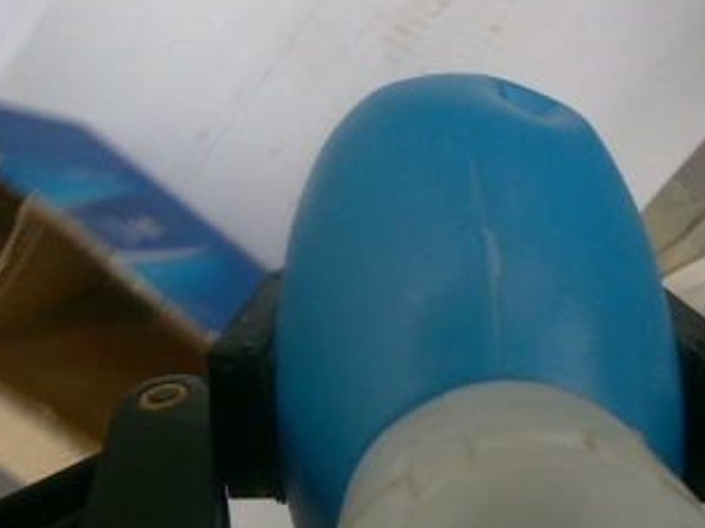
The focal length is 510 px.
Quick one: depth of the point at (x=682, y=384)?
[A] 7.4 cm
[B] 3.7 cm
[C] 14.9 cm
A
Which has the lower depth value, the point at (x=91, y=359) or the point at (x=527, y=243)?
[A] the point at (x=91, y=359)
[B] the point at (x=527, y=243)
B
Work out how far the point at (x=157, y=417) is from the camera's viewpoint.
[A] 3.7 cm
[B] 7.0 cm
B
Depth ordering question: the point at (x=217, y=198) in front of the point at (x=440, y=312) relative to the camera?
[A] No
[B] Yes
A
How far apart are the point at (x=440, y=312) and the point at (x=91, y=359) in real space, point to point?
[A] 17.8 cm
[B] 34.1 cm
B
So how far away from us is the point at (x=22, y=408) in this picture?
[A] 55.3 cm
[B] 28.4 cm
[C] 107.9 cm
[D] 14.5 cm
B
